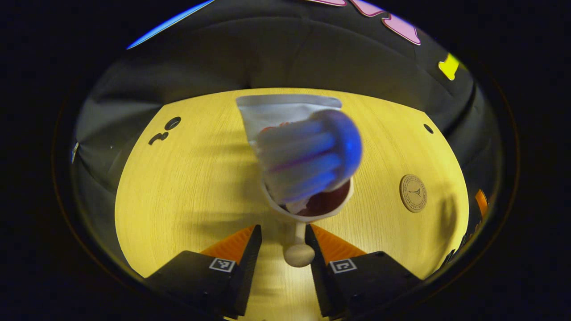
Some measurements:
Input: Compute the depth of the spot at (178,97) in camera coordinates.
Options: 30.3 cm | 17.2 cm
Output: 30.3 cm
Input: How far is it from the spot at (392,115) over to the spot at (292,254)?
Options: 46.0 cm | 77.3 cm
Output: 46.0 cm
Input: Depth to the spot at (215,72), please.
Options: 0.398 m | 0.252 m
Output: 0.252 m
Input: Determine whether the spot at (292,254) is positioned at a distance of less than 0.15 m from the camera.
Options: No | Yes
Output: Yes
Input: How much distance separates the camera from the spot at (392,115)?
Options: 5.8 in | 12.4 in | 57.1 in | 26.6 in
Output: 12.4 in
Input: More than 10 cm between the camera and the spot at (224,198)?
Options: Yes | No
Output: Yes
